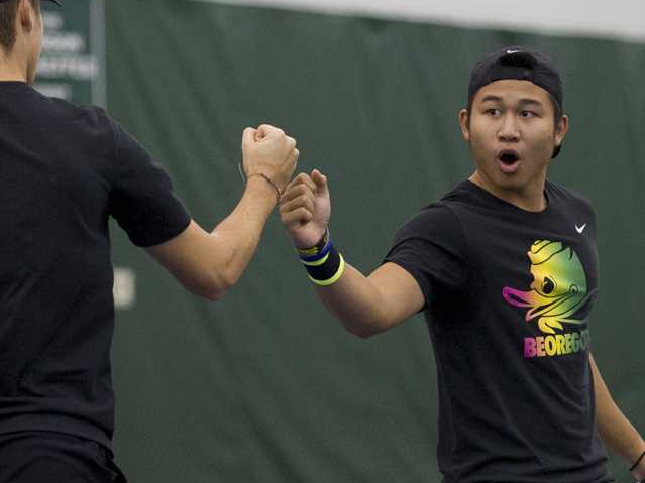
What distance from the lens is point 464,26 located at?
1589cm

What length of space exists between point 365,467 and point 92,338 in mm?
9855

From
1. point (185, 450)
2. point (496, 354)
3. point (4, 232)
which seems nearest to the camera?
point (4, 232)

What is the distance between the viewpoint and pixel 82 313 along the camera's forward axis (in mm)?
5233

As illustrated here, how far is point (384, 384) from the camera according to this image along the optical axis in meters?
15.2

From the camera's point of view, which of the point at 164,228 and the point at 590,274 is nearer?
the point at 164,228

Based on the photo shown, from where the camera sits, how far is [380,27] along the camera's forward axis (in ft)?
51.1

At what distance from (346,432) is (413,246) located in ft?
28.7

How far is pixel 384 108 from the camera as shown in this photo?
613 inches

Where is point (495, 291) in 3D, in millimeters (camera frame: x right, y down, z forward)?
(347, 101, 6224)

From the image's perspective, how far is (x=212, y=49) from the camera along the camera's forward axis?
1477 centimetres

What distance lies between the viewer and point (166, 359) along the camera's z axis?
14349mm

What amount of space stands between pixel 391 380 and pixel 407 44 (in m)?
1.73

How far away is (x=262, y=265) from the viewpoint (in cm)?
1481

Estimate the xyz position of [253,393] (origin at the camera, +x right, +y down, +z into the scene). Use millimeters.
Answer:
(-324, 720, 14627)

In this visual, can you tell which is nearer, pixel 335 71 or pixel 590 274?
pixel 590 274

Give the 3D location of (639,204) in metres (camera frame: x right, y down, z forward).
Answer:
(1.70, -0.20, 16.58)

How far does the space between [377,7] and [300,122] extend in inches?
54.2

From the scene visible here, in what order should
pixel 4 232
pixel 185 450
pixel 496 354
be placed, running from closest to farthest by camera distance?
pixel 4 232 → pixel 496 354 → pixel 185 450

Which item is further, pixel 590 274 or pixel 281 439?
pixel 281 439

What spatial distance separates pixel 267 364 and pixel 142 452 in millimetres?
817

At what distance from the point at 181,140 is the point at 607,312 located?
2.95m

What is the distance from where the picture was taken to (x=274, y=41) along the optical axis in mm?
15097
